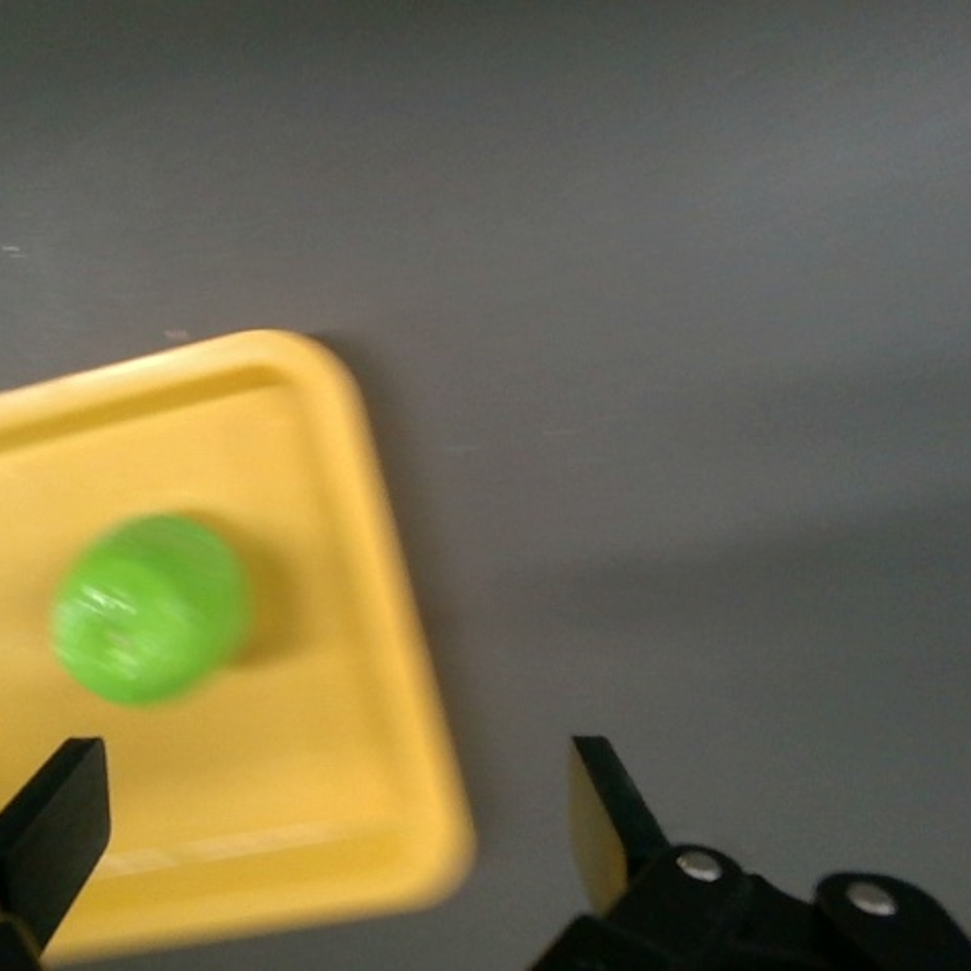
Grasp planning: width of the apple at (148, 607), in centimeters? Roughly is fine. It measures about 8cm.
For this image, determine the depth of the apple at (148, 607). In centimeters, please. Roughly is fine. I'd estimate 28cm.
